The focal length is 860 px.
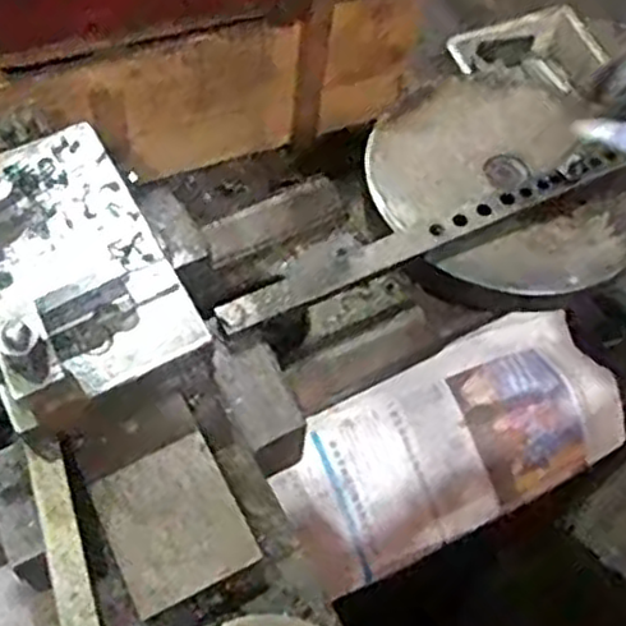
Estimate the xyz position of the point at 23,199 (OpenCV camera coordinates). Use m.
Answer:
(-0.171, -0.067, 0.490)

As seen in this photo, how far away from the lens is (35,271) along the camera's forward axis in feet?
1.552

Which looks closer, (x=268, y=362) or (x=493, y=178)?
(x=268, y=362)

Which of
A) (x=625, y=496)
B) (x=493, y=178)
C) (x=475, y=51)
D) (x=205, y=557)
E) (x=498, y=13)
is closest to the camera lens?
(x=205, y=557)

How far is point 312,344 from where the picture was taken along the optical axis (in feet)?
1.882

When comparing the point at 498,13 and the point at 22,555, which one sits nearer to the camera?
the point at 22,555

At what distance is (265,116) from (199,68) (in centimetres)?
9.7

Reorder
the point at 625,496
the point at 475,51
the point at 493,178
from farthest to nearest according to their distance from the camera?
the point at 625,496 > the point at 475,51 > the point at 493,178

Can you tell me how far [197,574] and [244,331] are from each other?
0.482 ft

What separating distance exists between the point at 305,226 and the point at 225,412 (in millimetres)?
160

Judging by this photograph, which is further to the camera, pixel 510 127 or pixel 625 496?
pixel 625 496

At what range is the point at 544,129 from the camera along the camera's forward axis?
64.0cm

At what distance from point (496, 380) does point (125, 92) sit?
1.147 ft

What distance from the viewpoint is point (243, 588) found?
0.455 metres

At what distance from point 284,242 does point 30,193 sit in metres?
0.179

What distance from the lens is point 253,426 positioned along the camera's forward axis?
49.8cm

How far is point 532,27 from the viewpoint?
2.675ft

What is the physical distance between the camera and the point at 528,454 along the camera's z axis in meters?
0.644

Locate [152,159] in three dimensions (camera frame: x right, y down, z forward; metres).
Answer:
(-0.138, -0.133, 0.723)

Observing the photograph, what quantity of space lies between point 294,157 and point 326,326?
24.7cm

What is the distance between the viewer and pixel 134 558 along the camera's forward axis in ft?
1.448

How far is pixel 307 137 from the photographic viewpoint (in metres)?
0.762

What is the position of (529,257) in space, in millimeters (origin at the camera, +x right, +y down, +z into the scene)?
(137, -37, 570)
